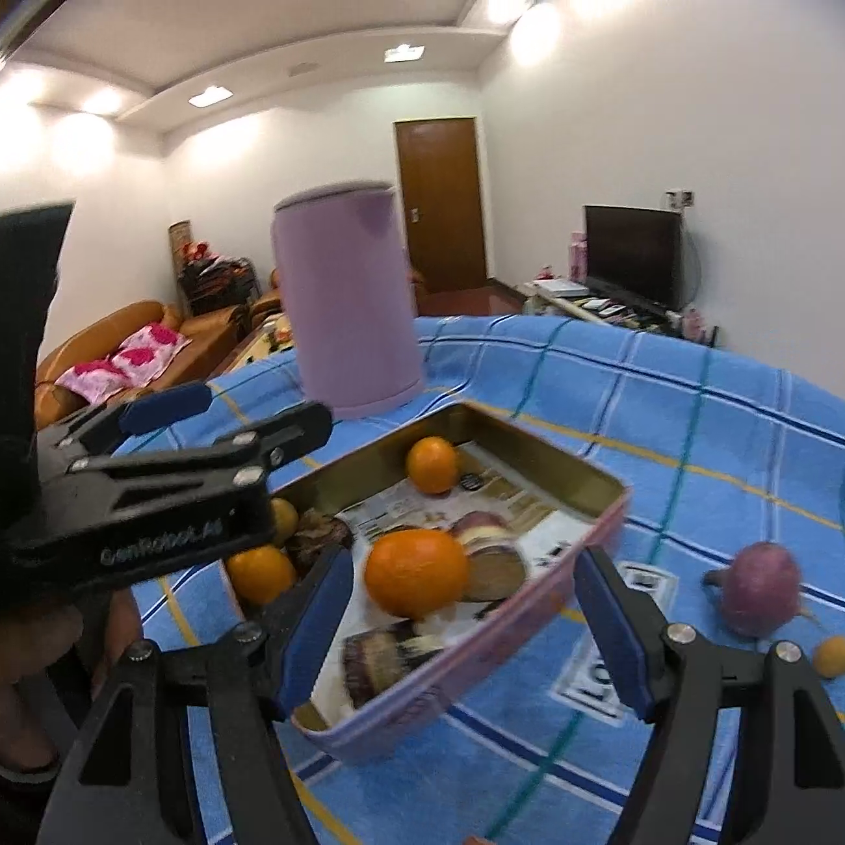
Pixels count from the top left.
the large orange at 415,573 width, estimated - 45 mm
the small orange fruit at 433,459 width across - 35 mm
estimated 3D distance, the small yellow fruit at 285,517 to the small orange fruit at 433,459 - 104 mm
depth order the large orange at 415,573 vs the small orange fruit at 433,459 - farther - the small orange fruit
